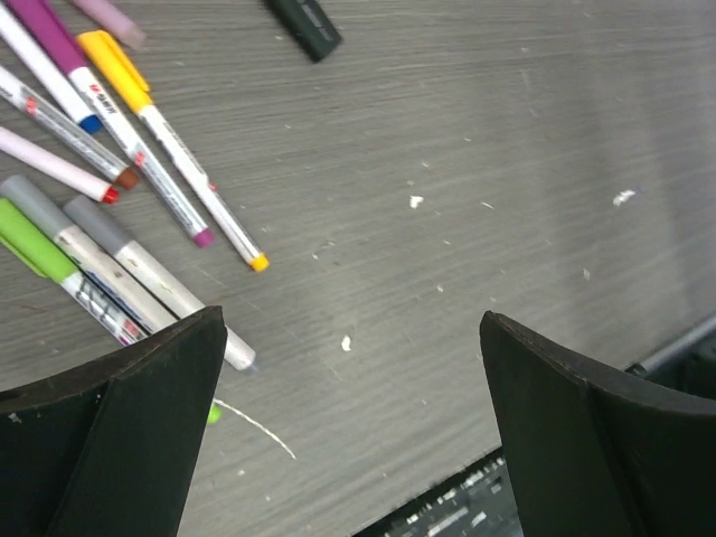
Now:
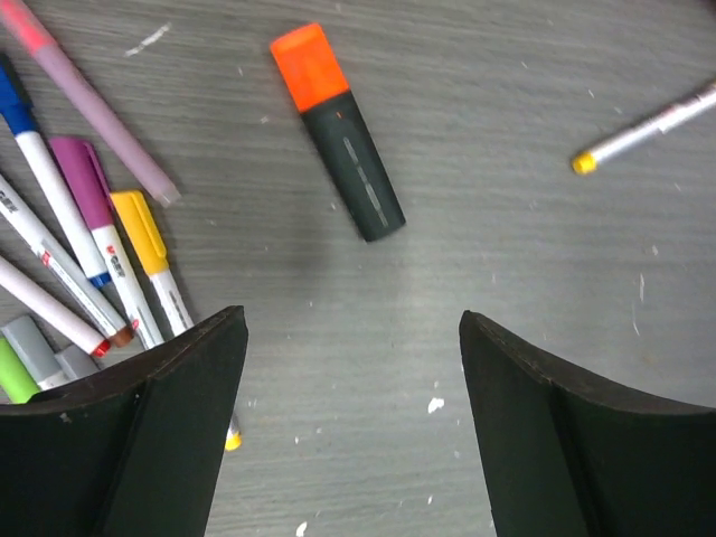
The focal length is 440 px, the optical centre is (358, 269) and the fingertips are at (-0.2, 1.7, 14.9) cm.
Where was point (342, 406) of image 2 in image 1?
[343, 216]
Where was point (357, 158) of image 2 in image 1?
out of view
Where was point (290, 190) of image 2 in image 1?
[238, 27]
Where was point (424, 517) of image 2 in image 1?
[440, 305]
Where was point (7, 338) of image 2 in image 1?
[7, 197]
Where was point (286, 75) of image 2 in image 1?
out of view
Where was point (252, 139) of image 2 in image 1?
out of view
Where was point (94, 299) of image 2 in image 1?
[89, 142]
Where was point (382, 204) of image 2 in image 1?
[321, 20]
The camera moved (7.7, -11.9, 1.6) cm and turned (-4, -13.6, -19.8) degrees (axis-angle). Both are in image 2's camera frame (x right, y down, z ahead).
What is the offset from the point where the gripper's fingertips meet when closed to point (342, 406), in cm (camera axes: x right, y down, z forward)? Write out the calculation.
In image 1: (343, 216)
Lens distortion: small
With the camera's turn undone = (343, 216) rotated by (4, 13.6, 19.8) degrees = (472, 200)
Disparity in y = 200 - 406 = -206 px
Pixels from centre = 200 - 269 = -69 px
Depth = (focal length × move down - pixels from centre × move ahead) / disparity = (440 × (-11.9) - (-69) × 1.6) / (-206) = (-5236 - (-110.4)) / (-206) = -5125.6 / (-206) = 24.9 cm
Right of the camera = (x - centre x) × depth / focal length = (342 - 358) × 24.9 / 440 = -0.9 cm
Down from the camera = (y - centre y) × depth / focal length = (406 - 269) × 24.9 / 440 = 7.8 cm
Offset = (right, down, depth) - fingertips = (-0.9, 7.8, 24.9) - (-0.2, 1.7, 14.9) = (-0.7, 6.1, 10.0) cm
Would the fingertips close on that exact spot? no
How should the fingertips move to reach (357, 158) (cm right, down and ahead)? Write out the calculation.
In image 1: out of view, so can't triangulate
Estimated depth ≈ 21.2 cm
Right of the camera = (x - centre x) × depth / focal length = (357 - 358) × 21.2 / 440 = 0.0 cm
Down from the camera = (y - centre y) × depth / focal length = (158 - 269) × 21.2 / 440 = -5.3 cm
Offset = (right, down, depth) - fingertips = (0.0, -5.3, 21.2) - (-0.2, 1.7, 14.9) = (0.2, -7.0, 6.3) cm
Would the fingertips close on that exact spot? no
